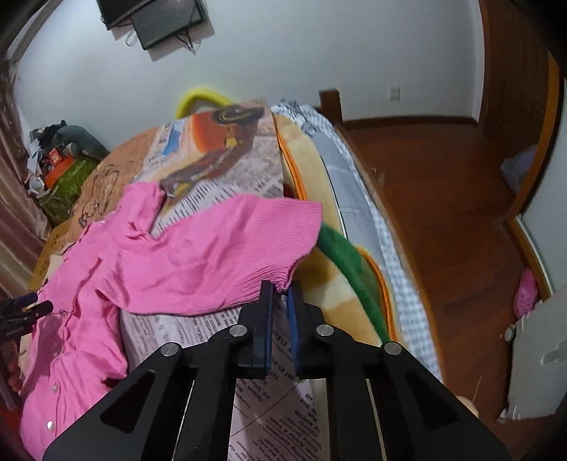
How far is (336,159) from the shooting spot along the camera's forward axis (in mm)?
344

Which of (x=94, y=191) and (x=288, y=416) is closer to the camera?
(x=288, y=416)

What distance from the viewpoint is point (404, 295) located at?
26.0 cm

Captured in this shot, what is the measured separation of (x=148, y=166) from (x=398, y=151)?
50.17 inches

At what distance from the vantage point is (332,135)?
0.464m

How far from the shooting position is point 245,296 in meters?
0.135

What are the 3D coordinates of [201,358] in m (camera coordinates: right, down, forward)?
(-0.027, 0.043, 0.065)

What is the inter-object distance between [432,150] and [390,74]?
563 mm

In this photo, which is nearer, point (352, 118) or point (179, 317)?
point (179, 317)

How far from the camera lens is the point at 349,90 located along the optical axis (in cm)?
111.1

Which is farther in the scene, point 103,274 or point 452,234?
point 452,234

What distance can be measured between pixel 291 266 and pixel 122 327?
170 mm

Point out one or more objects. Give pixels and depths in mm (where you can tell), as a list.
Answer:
- wooden floor (443, 212): 794 mm
- pink slipper (526, 294)
- pink sleeve (213, 255): 164 mm

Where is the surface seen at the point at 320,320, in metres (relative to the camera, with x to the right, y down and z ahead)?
(0.018, 0.036, 0.086)

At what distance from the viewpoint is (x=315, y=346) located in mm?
72

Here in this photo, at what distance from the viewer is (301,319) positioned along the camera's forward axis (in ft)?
0.285

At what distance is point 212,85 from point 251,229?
1299 mm

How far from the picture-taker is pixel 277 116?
1.488ft
